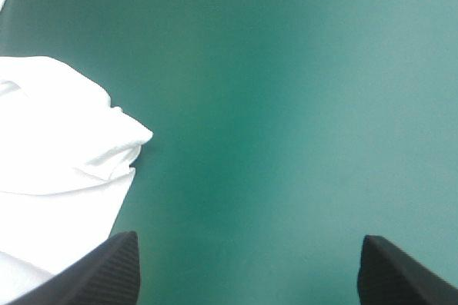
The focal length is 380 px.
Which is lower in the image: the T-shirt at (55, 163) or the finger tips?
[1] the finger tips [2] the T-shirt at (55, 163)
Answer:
[1]
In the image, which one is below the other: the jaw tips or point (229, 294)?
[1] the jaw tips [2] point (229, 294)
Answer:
[2]
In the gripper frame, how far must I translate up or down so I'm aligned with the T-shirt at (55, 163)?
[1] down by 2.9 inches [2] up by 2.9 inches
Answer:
[1]
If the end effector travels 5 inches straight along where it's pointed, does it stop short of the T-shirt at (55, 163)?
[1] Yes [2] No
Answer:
[1]
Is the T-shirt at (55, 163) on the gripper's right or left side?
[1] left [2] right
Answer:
[1]
